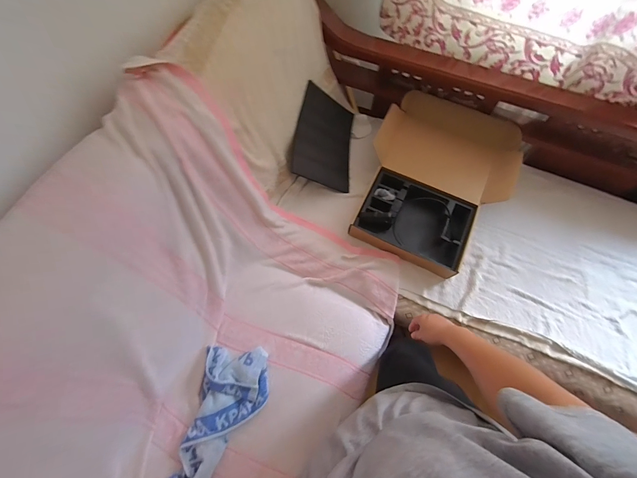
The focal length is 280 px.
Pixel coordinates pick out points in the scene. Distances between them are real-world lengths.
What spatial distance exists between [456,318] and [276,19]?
1.032 meters

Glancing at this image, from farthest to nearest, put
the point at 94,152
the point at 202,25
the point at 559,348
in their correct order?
the point at 559,348 → the point at 202,25 → the point at 94,152

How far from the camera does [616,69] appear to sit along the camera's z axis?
2.584 feet

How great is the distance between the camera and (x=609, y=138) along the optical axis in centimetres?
90.7

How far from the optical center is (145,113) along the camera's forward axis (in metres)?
0.556

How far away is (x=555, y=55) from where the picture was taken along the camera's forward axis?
0.807 metres

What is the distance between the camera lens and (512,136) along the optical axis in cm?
92.0

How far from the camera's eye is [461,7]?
82.5 cm

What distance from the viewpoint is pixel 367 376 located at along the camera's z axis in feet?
2.708

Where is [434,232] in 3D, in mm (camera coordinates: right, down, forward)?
(403, -23, 961)

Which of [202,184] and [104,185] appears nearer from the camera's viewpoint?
[104,185]

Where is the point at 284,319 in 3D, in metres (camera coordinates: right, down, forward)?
(-0.107, 0.256, 0.879)

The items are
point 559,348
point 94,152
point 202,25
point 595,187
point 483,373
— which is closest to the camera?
point 483,373

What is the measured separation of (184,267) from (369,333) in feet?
1.914

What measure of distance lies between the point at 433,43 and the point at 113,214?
110.0cm

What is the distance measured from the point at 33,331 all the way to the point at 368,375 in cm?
77.7

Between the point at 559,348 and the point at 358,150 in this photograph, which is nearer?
the point at 559,348

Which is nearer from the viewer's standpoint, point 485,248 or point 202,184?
point 202,184

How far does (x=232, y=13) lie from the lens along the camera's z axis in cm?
66.6

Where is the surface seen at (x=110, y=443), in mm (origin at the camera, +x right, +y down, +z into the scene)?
(-525, 516, 696)

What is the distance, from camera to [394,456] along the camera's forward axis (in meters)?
0.232

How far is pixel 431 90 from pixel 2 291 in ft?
4.037

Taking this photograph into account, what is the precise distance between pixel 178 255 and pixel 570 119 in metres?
1.309
